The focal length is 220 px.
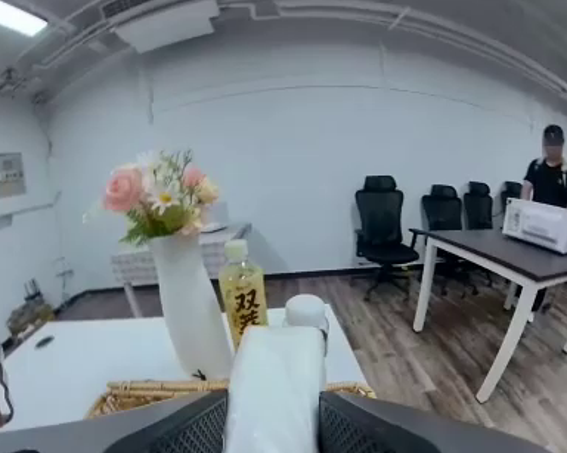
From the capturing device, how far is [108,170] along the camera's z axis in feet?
7.275

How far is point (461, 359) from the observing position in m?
1.036

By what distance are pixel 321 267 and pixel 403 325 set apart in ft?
3.756

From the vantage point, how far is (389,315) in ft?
5.240

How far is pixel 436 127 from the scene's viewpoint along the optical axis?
221.8cm

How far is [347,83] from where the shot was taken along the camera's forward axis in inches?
84.76

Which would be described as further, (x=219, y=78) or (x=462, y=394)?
(x=219, y=78)

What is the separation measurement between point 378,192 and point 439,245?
104.8cm

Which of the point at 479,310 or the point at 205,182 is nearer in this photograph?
the point at 205,182

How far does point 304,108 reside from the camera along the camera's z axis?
7.205 ft

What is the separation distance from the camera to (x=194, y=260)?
11.30 inches

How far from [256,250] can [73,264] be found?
2593mm

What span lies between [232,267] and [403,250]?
6.557 ft

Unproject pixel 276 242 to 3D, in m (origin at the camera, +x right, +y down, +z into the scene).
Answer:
(-0.071, 0.171, 2.397)

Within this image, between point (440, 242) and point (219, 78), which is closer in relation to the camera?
point (440, 242)

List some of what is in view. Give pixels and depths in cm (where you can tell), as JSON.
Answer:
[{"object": "smooth white vase", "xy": [186, 304], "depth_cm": 27.6}, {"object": "tissue pack", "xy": [275, 375]}, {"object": "yellow bottle", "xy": [242, 295], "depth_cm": 27.2}]

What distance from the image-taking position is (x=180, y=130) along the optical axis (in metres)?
2.201

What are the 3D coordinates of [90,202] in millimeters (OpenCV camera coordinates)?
(-2330, -416, 2252)
